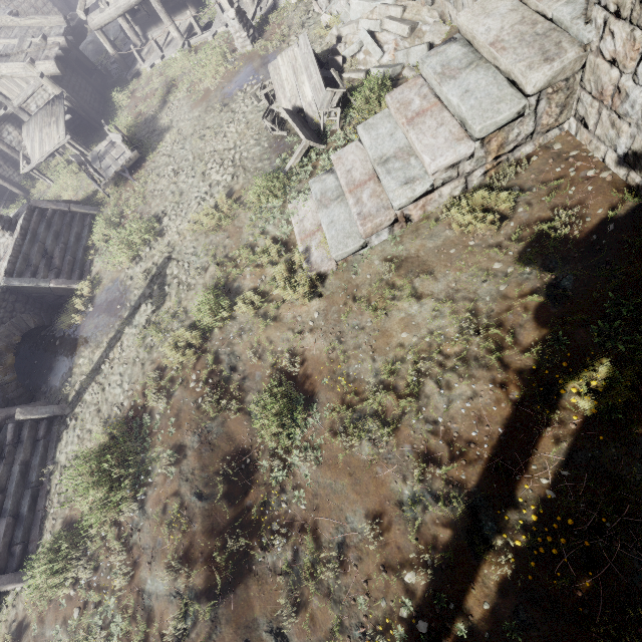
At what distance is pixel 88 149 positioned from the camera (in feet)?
50.9

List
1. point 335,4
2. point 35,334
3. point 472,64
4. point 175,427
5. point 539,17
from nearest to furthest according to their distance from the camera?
1. point 539,17
2. point 472,64
3. point 175,427
4. point 335,4
5. point 35,334

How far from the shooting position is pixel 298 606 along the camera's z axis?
197 inches

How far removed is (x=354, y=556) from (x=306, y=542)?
88cm

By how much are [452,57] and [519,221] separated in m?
3.13

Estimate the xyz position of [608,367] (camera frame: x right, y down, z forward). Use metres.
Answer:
(3.50, 0.57, 3.91)

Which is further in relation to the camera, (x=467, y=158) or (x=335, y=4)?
(x=335, y=4)

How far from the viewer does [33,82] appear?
1453 centimetres

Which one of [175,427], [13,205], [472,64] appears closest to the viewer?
[472,64]

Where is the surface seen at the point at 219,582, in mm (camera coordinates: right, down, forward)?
(-1691, 4341, 5332)

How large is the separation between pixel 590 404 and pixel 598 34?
15.0 feet

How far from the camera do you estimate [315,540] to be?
5301 mm

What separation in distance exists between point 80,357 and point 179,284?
12.7ft

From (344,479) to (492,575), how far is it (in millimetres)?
2303

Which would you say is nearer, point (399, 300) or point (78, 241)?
point (399, 300)

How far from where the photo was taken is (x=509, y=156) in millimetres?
5422

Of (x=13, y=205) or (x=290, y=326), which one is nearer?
(x=290, y=326)

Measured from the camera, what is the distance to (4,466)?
7.89m

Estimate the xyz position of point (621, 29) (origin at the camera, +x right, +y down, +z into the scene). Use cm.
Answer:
(343, -333, 367)

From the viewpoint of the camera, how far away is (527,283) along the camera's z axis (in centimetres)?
473

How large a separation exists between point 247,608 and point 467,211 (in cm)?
755

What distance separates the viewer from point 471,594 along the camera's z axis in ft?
13.3

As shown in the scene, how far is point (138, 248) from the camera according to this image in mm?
10305
